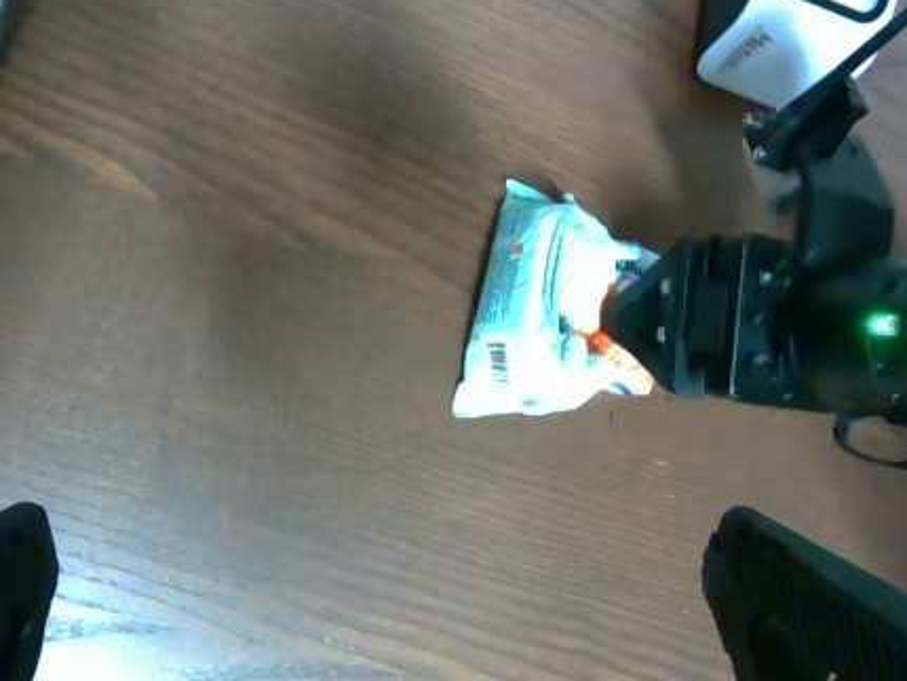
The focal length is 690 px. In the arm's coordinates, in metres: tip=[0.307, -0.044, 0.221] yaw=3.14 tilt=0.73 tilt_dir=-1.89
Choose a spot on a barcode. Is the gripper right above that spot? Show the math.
Barcode: pixel (494, 346)
Spot straight below the gripper: (236, 486)
Gap right in the picture: about 0.120 m
Gap up in the picture: about 0.068 m
Picture right, in the arm's axes = (cos(yaw), sin(yaw)) = (cos(3.14), sin(3.14)) = (-1.000, 0.002)
Picture up, in the arm's axes = (-sin(yaw), cos(yaw)) = (-0.002, -1.000)
Move = gap right * picture right + gap up * picture up = 0.120 * (-1.000, 0.002) + 0.068 * (-0.002, -1.000) = (-0.120, -0.068) m
Target = tip + move = (0.307, -0.044) + (-0.120, -0.068) = (0.187, -0.112) m
Length of the move = sqrt((-0.120)^2 + (-0.068)^2) = 0.138 m
Lined up (within 0.02 m)? 0.138 >= 0.02, so no
